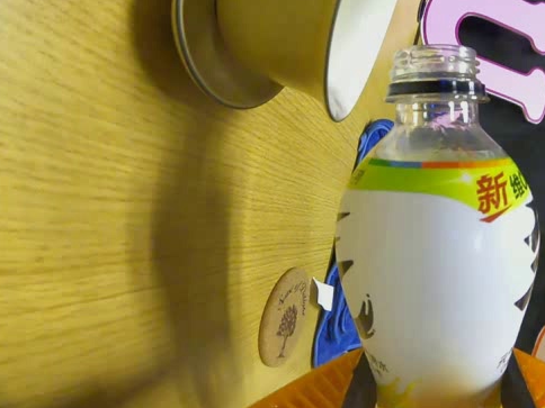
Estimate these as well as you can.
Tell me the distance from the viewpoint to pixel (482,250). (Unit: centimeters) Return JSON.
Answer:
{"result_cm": 6.9}
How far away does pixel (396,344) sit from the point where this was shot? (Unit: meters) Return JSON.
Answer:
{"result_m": 0.087}
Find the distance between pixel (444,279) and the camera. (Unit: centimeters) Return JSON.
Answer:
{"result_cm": 7.3}
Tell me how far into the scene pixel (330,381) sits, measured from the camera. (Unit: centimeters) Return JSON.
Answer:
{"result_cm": 10.9}
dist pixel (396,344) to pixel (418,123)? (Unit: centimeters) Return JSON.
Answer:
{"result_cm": 6.8}
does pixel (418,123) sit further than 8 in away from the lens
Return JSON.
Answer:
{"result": false}
